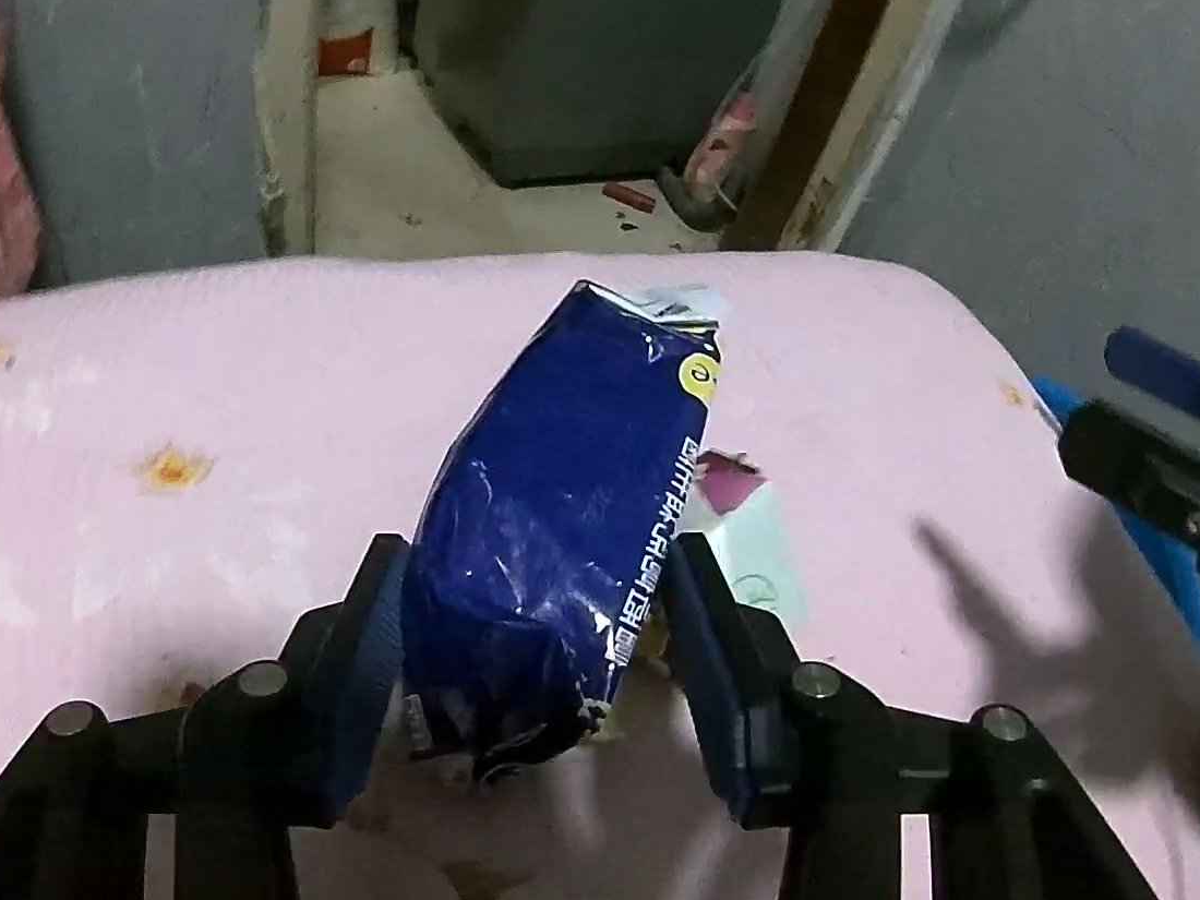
Once the photo is flipped top to bottom, which side of the frame holds the pink flower-print table cover near column 100, row 494, right or left?
Answer: left
For someone looking through this camera's viewfinder, is the pink flower-print table cover near column 100, row 494 on their left or right?
Answer: left
